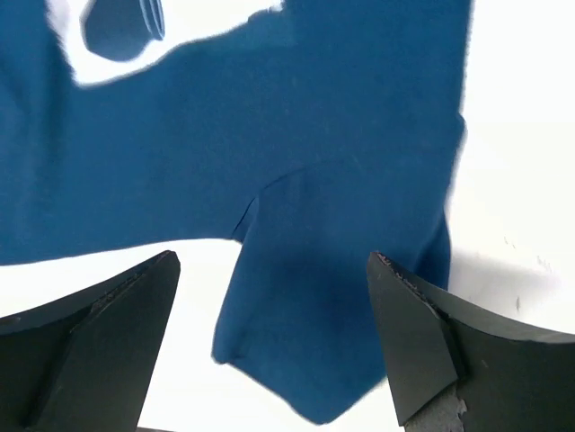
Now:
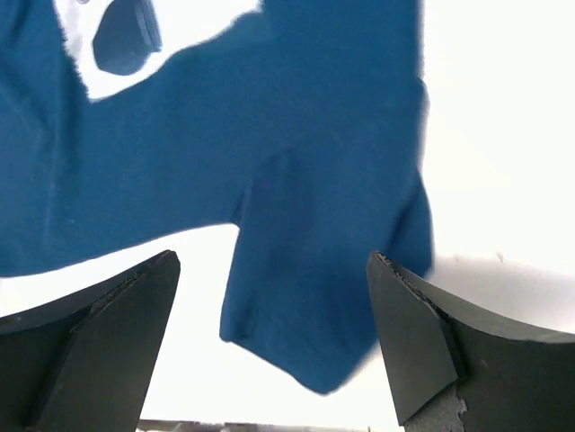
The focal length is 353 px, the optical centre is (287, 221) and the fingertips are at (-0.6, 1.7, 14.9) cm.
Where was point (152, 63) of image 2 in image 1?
[151, 52]
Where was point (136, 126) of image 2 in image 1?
[129, 120]
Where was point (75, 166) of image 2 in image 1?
[56, 156]
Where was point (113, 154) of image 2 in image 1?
[101, 148]
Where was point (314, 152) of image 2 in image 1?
[330, 175]
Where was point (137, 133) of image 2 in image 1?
[129, 128]
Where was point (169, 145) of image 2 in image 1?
[166, 146]
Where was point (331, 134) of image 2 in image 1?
[352, 158]
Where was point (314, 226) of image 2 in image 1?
[324, 252]
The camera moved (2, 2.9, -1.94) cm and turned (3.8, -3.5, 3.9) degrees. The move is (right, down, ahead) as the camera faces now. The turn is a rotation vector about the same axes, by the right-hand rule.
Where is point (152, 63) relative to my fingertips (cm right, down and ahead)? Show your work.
Match in image 1: (151, 52)
Lens distortion: small
With the camera's turn undone = (151, 52) rotated by (-3.8, 3.5, -3.9) degrees = (169, 92)
Parallax in y = 92 - 63 = 29 px
Pixels from centre = 92 - 221 = -129 px
Depth = (focal length × move down - pixels from centre × move ahead) / parallax = (353 × 2.9 - (-129) × (-1.94)) / 29 = (1023.7 - 250.26) / 29 = 773.44 / 29 = 26.7 cm
Right of the camera ≈ -10.3 cm
Down from the camera ≈ -12.0 cm
From the fingertips = (right, down, depth) - fingertips = (-10.3, -12.0, 26.7) - (-0.6, 1.7, 14.9) = (-9.7, -13.7, 11.8) cm
Between the fingers? no
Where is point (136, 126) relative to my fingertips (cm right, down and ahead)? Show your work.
Match in image 1: (129, 120)
Lens distortion: small
With the camera's turn undone = (129, 120) rotated by (-3.8, 3.5, -3.9) degrees = (151, 157)
Parallax in y = 157 - 126 = 31 px
Pixels from centre = 157 - 221 = -64 px
Depth = (focal length × move down - pixels from centre × move ahead) / parallax = (353 × 2.9 - (-64) × (-1.94)) / 31 = (1023.7 - 124.16) / 31 = 899.54 / 31 = 29.0 cm
Right of the camera = (x - centre x) × depth / focal length = (136 - 287) × 29.0 / 353 = -12.4 cm
Down from the camera = (y - centre y) × depth / focal length = (126 - 221) × 29.0 / 353 = -7.8 cm
From the fingertips = (right, down, depth) - fingertips = (-12.4, -7.8, 29.0) - (-0.6, 1.7, 14.9) = (-11.8, -9.5, 14.1) cm
Between the fingers? no
